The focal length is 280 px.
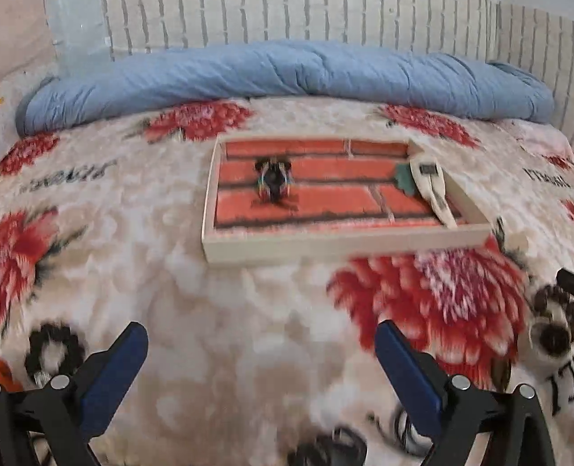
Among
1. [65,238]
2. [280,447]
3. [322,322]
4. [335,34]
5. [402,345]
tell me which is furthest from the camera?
[335,34]

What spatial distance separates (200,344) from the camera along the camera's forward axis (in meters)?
0.194

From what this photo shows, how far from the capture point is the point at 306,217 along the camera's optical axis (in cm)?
31.0

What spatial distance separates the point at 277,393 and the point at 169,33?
123.0cm

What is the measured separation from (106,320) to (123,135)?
50.1 cm

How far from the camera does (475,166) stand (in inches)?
17.57

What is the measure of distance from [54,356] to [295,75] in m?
0.764

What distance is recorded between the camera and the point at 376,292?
0.783ft

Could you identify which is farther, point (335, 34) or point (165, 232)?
point (335, 34)

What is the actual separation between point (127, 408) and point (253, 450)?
0.314 ft

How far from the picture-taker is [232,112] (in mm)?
603

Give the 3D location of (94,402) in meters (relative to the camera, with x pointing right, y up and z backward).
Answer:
(-0.055, -0.049, -0.054)

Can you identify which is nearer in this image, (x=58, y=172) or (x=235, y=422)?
(x=235, y=422)

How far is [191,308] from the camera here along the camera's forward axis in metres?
0.216

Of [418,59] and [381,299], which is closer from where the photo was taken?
[381,299]

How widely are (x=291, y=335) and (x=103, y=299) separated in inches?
6.95

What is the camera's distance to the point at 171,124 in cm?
54.6

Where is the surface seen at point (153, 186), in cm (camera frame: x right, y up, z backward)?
(-18.7, 6.8, -35.6)

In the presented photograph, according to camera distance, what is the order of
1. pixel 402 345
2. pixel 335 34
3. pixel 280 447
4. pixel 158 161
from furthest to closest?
pixel 335 34, pixel 158 161, pixel 280 447, pixel 402 345

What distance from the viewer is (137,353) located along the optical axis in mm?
90

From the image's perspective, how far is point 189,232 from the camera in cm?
27.9

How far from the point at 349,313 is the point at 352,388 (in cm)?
6.6

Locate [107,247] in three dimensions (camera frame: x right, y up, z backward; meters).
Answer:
(-0.201, -0.014, -0.266)
